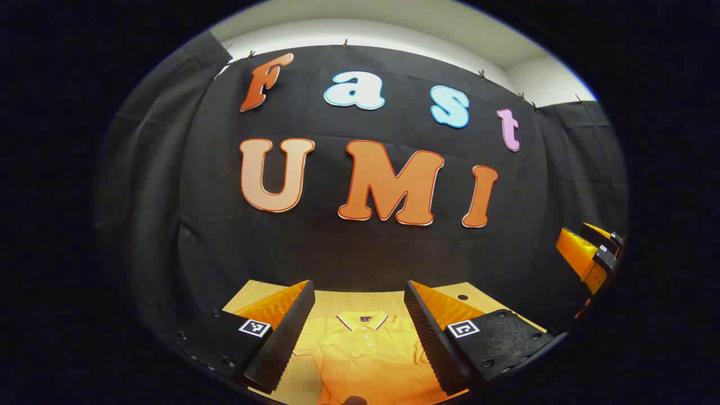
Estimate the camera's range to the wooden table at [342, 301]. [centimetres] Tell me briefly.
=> I'd say 64.4 cm.
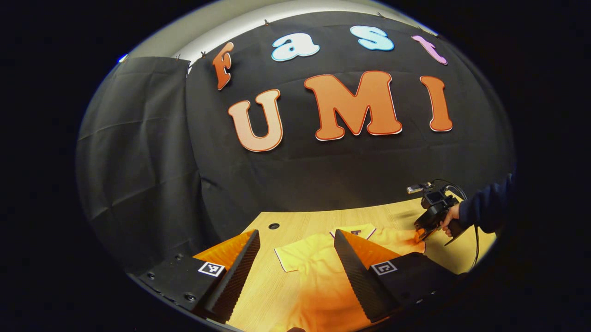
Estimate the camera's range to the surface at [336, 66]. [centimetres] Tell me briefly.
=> I'd say 45.9 cm.
